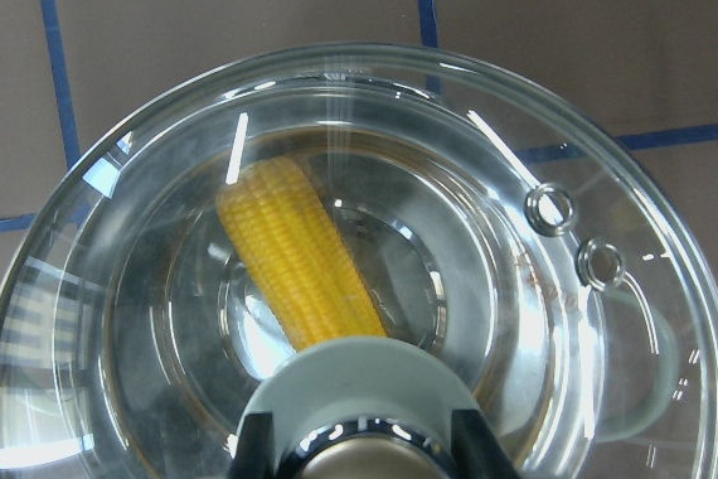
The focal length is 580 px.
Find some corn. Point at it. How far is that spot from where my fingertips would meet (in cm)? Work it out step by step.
Where the fingertips would meet: pixel (361, 442), depth ≈ 16.0 cm
Corn: pixel (291, 248), depth ≈ 28.9 cm
Ahead = object depth - fingertip depth = 28.9 - 16.0 = 12.9 cm
Right of the fingertips ≈ -2.6 cm
Down from the fingertips ≈ -4.7 cm
Straight-line distance = sqrt(ahead^2 + right^2 + down^2) = sqrt(12.9^2 + (-2.6)^2 + (-4.7)^2) = 14.0 cm
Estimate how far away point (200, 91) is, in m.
0.212
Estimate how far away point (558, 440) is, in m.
0.271
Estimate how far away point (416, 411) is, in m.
0.153
